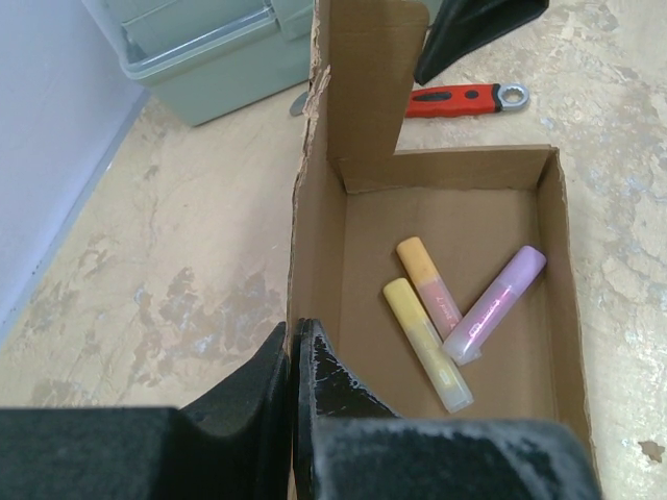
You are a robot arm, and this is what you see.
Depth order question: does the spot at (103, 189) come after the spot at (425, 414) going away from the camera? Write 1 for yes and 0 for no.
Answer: 1
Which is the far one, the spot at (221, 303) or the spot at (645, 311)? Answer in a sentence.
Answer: Seen from the camera, of the spot at (221, 303) and the spot at (645, 311) the further one is the spot at (221, 303).
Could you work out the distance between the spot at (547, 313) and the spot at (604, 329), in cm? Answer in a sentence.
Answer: The estimated distance from the spot at (604, 329) to the spot at (547, 313) is 5 cm.
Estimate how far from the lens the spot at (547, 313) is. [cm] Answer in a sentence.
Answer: The photo places the spot at (547, 313) at a depth of 37 cm.
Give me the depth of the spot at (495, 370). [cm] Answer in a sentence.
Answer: The z-distance from the camera to the spot at (495, 370) is 37 cm.
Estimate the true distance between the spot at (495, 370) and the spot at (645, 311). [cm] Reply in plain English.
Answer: Straight-line distance, the spot at (495, 370) to the spot at (645, 311): 13 cm.
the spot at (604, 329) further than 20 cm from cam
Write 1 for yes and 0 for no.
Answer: 1
